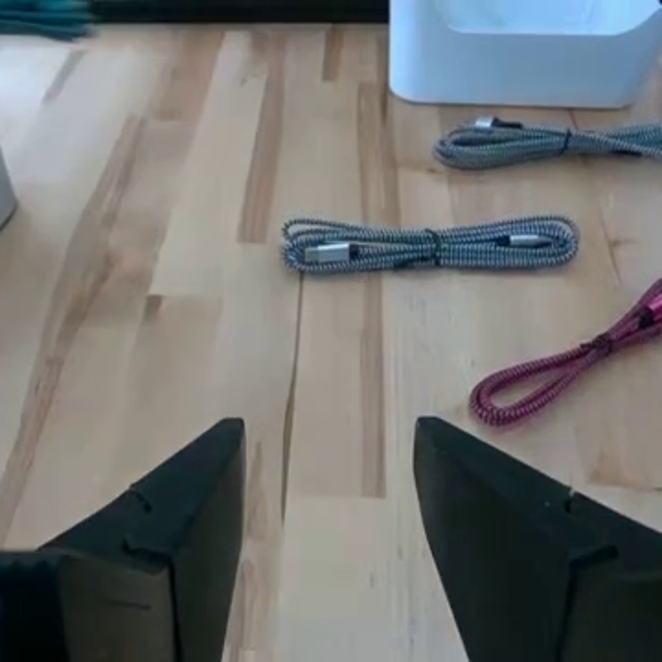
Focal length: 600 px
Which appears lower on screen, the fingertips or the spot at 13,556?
the spot at 13,556
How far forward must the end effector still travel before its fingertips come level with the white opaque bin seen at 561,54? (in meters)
0.349 metres
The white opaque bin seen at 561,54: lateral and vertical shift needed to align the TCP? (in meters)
right 0.184 metres, up 0.099 metres
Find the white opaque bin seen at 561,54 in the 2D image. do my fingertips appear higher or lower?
lower
